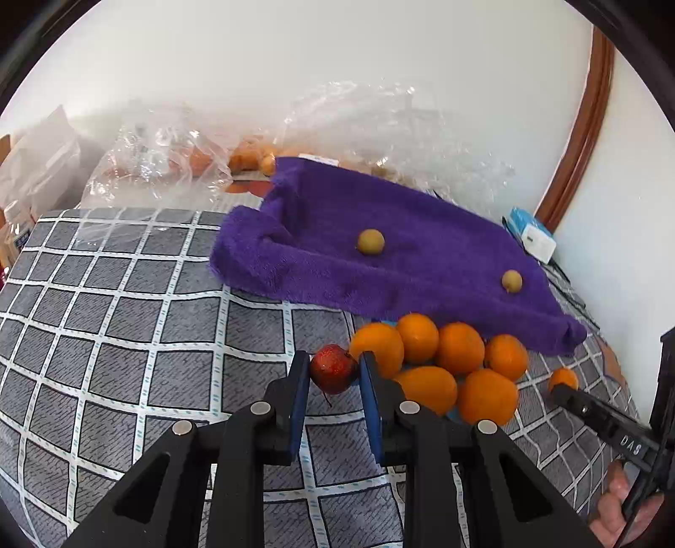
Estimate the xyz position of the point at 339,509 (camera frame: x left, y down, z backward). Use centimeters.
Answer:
(-0.3, 10.0, -8.9)

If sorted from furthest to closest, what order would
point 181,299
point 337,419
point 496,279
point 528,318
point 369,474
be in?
point 496,279
point 528,318
point 181,299
point 337,419
point 369,474

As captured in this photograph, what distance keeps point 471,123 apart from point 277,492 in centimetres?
59.4

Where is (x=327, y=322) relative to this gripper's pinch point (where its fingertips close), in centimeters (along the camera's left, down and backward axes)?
(0.4, -1.5, -3.8)

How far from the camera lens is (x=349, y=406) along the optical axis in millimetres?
130

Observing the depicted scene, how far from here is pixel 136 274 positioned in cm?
15.1

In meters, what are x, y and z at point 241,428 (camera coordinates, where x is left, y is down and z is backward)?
(0.027, 0.040, -0.066)

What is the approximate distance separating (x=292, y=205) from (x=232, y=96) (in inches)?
11.48

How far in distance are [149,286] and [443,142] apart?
0.461 m

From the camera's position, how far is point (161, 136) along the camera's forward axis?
8.29 inches

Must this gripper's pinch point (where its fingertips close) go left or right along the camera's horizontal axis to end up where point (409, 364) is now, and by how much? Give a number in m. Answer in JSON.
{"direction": "right", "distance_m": 0.049}

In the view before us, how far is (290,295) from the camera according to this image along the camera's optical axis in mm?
171

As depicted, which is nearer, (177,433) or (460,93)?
(177,433)

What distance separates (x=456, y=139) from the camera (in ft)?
1.184

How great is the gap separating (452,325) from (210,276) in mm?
171

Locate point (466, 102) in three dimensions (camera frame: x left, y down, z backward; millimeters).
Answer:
(-254, -364, -347)

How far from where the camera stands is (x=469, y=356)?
0.150 meters

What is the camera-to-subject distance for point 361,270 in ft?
0.531

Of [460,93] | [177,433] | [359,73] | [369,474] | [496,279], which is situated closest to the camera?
[177,433]

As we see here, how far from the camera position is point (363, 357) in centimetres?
11.1

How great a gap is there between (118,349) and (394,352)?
0.161 metres

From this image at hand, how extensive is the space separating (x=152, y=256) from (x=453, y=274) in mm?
280

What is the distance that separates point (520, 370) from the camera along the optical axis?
15.4cm

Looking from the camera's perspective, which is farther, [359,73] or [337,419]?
[359,73]

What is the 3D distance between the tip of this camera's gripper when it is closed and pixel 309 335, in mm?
33

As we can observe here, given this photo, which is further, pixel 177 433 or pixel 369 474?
pixel 369 474

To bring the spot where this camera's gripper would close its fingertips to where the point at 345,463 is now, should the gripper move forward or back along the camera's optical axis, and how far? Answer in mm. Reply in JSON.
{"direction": "back", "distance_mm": 24}
